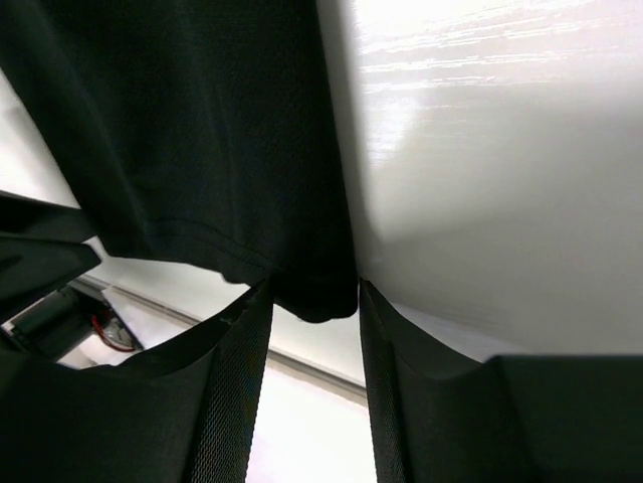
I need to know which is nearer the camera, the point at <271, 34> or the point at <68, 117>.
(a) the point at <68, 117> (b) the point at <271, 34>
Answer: b
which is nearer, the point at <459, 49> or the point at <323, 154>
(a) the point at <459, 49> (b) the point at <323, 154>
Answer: a
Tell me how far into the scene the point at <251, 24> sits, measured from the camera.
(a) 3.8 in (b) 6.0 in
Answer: a
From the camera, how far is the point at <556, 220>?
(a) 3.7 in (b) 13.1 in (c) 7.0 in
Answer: a
